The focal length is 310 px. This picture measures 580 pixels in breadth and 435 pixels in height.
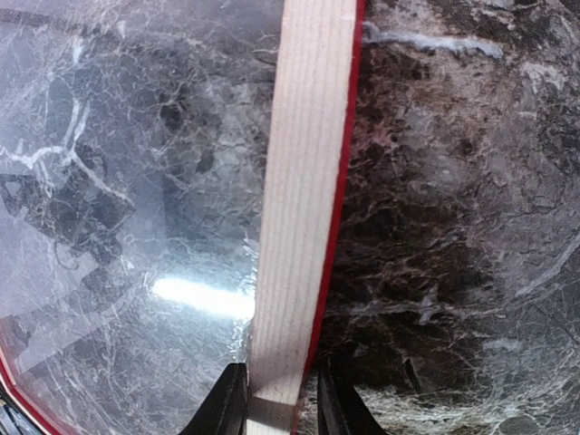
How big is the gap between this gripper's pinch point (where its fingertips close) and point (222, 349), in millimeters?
28

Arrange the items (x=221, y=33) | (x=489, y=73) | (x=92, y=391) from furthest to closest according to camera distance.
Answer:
1. (x=92, y=391)
2. (x=221, y=33)
3. (x=489, y=73)

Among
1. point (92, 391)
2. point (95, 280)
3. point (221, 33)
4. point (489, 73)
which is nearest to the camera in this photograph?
point (489, 73)

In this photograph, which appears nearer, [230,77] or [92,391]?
[230,77]

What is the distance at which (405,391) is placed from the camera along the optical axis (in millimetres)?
90

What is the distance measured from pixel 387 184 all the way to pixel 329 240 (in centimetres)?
2.3

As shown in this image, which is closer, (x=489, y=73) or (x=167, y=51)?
(x=489, y=73)

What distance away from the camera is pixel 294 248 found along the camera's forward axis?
71mm

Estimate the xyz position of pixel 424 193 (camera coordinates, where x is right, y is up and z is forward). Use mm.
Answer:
(38, 7, 76)

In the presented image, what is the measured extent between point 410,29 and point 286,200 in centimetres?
5.7

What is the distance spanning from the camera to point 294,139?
66 mm

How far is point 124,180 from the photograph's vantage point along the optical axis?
107 mm

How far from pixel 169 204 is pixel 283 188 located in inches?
2.02

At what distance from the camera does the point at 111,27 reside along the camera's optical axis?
0.096 meters

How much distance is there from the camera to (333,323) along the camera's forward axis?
93 mm

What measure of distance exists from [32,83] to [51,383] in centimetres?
23.8

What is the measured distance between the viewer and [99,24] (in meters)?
0.097

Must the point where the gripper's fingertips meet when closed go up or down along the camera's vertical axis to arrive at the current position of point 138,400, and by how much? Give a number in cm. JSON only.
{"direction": "down", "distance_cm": 5.1}

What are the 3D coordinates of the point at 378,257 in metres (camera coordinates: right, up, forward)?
(0.027, -0.011, 0.084)

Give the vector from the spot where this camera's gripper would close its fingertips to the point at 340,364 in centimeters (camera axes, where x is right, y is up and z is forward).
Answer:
(1.9, 0.3, 0.2)

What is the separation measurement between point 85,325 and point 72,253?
0.143ft

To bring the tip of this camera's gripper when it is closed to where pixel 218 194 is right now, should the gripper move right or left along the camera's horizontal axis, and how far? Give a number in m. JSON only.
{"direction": "left", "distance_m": 0.020}

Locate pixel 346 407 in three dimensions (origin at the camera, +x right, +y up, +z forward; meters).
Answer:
(0.016, -0.046, 0.065)

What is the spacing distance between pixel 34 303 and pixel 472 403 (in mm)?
252

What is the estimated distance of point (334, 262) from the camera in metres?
0.088

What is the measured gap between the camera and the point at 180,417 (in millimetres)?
132

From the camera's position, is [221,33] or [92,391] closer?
[221,33]
